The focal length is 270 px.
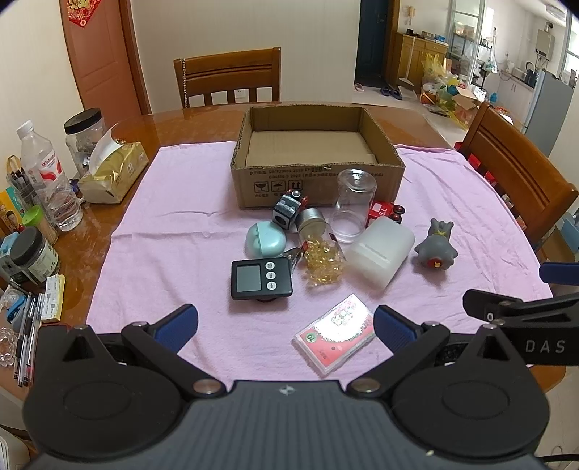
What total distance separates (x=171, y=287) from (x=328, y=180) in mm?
255

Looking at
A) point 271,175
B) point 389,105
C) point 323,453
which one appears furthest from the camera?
point 389,105

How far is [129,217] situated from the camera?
399mm

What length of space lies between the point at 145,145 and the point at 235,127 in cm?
22.4

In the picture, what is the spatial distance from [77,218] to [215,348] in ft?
1.225

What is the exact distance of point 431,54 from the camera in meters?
2.621

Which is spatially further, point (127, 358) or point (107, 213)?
point (107, 213)

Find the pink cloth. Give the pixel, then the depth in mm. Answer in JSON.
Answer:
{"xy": [174, 231], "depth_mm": 374}

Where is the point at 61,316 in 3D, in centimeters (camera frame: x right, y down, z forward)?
(-32.4, 10.5, 27.7)

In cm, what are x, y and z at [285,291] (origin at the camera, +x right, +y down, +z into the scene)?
(-0.1, 5.2, 29.1)

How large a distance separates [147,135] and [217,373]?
616mm

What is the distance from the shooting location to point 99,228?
0.385m

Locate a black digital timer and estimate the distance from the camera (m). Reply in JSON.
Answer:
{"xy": [261, 279], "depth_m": 0.300}

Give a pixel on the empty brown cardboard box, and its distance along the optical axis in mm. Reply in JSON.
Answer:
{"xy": [318, 181], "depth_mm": 368}

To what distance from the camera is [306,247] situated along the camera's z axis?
12.50 inches

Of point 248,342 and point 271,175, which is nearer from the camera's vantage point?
point 248,342

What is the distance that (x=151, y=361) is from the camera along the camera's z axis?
0.067m

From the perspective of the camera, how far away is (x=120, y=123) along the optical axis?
2.224 ft

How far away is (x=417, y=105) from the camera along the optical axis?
9.116 feet

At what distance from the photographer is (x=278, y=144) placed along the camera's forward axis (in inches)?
20.00
